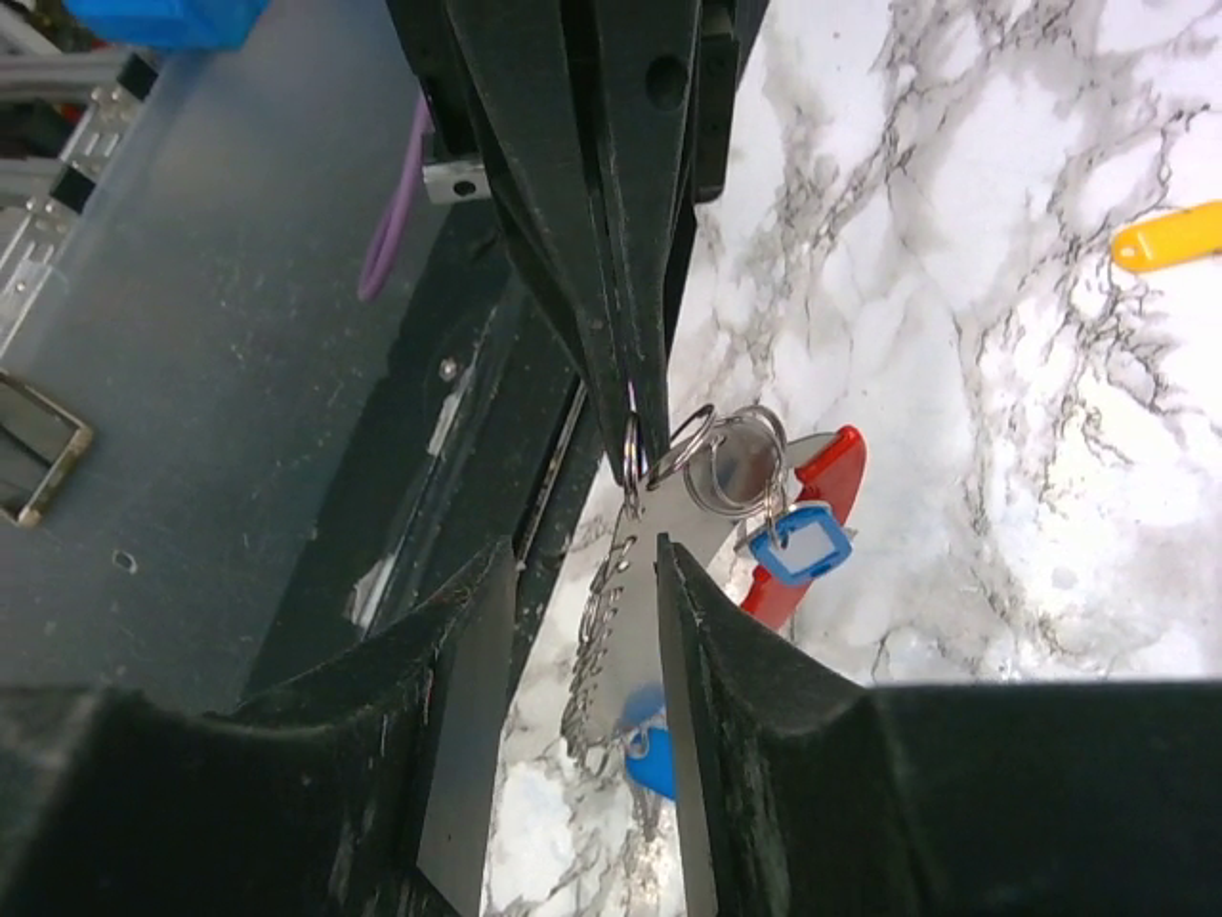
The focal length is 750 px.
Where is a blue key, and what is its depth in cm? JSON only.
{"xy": [812, 545], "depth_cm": 18.4}
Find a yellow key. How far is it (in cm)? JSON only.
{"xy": [1180, 237], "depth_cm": 30.6}
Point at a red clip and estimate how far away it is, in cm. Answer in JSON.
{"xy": [833, 476], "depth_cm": 19.4}
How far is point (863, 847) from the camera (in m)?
0.041
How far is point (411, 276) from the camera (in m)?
0.456
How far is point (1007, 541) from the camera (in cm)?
29.4
